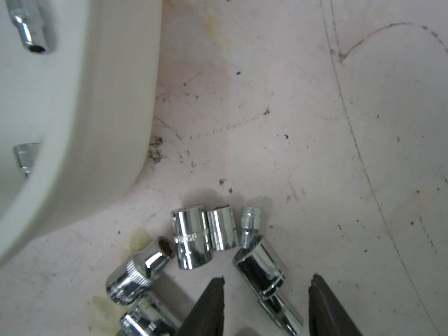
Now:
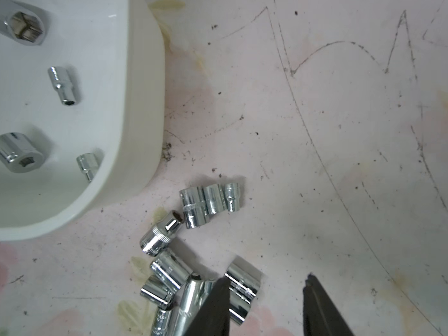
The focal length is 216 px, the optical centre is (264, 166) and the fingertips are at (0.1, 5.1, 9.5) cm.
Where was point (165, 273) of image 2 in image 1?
[143, 331]
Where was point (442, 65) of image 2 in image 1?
out of view
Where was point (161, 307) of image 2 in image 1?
out of view
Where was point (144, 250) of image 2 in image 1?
[112, 296]
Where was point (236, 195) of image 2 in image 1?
[255, 226]
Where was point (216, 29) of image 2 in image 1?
out of view
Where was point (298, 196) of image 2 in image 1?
[335, 228]
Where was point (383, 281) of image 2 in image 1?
out of view
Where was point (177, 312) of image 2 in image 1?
out of view
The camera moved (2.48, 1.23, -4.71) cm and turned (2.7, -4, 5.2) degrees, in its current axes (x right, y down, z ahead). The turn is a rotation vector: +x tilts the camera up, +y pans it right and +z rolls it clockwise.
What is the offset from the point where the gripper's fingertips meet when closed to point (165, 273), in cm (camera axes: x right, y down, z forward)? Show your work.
Match in image 1: (143, 331)
Lens distortion: small
Corrected for the turn = (143, 331) rotated by (-2.7, 4, -5.2) degrees = (174, 352)
Parallax in y = 352 - 273 = 79 px
Pixels from centre = 352 - 166 = 186 px
Depth = (focal length * move down - pixels from centre * move ahead) / parallax = (216 * 1.23 - 186 * (-4.71)) / 79 = (265.68 - (-876.06)) / 79 = 1141.74 / 79 = 14.5 cm
Right of the camera: about -6.6 cm
Down from the camera: about 6.7 cm
Offset = (right, down, depth) - fingertips = (-6.6, 6.7, 14.5) - (0.1, 5.1, 9.5) = (-6.7, 1.6, 5.0) cm
Is that point where the fingertips would close? no
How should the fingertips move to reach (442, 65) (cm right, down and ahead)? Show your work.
Match in image 1: out of view, so can't triangulate
Depth by eye: about 16.5 cm
Right of the camera: about 13.7 cm
Down from the camera: about -7.2 cm
Offset = (right, down, depth) - fingertips = (13.7, -7.2, 16.5) - (0.1, 5.1, 9.5) = (13.6, -12.3, 7.0) cm
Is that point where the fingertips would close? no
